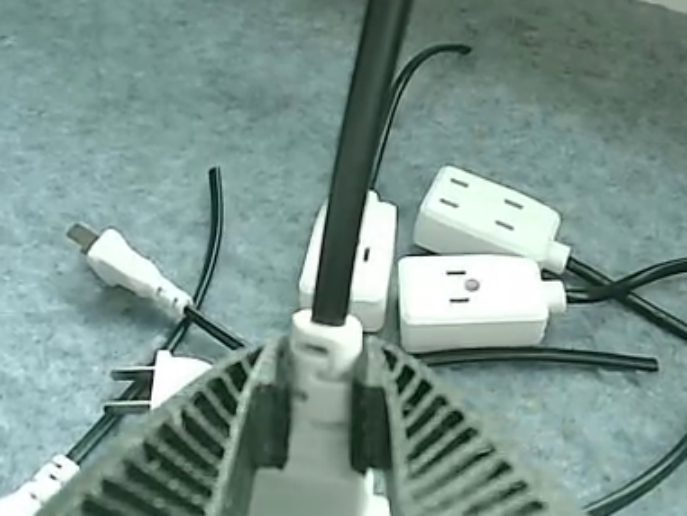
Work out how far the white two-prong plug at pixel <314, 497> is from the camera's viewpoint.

The camera is 0.12 m from the white two-prong plug at pixel <314, 497>.

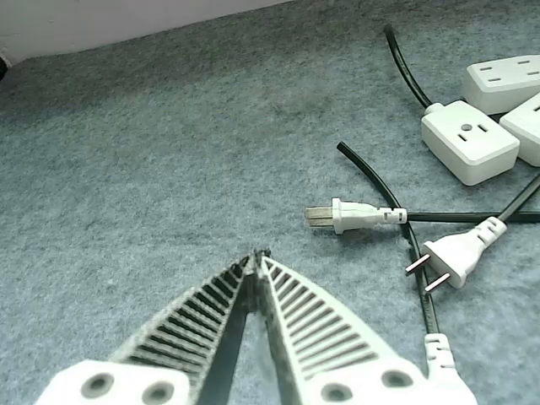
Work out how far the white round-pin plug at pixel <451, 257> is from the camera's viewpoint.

The camera is 0.18 m from the white round-pin plug at pixel <451, 257>.

